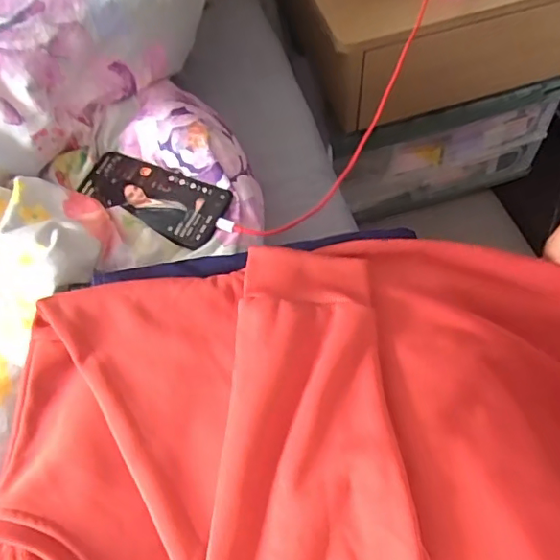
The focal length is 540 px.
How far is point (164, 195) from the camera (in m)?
0.58
